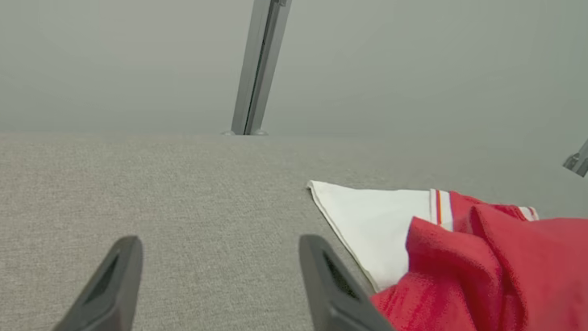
Prompt: please estimate depth for the surface at (256, 187)
a: 56.1 cm b: 34.7 cm c: 90.8 cm
Response: b

Prompt: Which one is closer to the lens, the surface at (221, 39) or the surface at (464, 299), in this image?
a: the surface at (464, 299) b: the surface at (221, 39)
Response: a

Prompt: Does the surface at (206, 68) fall at a range of less than 45 cm from the camera?
a: Yes b: No
Response: b

Prompt: Between the surface at (289, 80) and the surface at (559, 64), which is further from where the shot was taken?
a: the surface at (289, 80) b: the surface at (559, 64)
Response: b

Prompt: So how far away from us is the surface at (329, 271) in this picture?
a: 8.9 cm b: 19.2 cm
Response: a

